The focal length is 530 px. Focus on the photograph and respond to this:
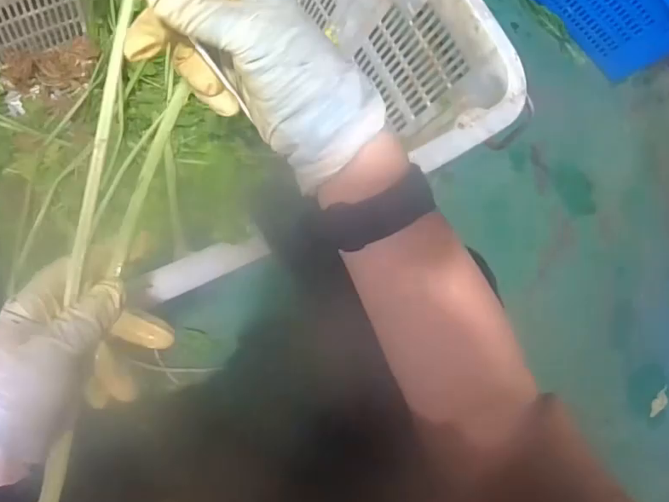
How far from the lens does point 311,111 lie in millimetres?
240

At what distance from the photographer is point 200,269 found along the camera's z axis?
1.232ft

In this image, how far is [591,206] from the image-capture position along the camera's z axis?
3.220 feet

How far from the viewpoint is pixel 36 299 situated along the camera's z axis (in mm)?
256

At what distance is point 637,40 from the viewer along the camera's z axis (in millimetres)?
945

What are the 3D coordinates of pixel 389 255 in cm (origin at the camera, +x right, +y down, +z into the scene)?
(2.9, 0.3, 27.6)

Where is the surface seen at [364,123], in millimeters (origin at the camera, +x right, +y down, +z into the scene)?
(15, -61, 249)

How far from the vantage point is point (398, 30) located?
24.36 inches

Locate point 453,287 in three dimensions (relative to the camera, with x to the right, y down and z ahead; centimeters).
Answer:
(6.5, 2.1, 27.9)

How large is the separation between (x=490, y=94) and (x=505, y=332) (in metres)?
0.322

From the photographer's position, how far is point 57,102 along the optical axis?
68.1 centimetres

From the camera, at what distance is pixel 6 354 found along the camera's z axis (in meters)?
0.233

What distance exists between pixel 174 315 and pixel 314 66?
55.2cm

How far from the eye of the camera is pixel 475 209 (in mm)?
906
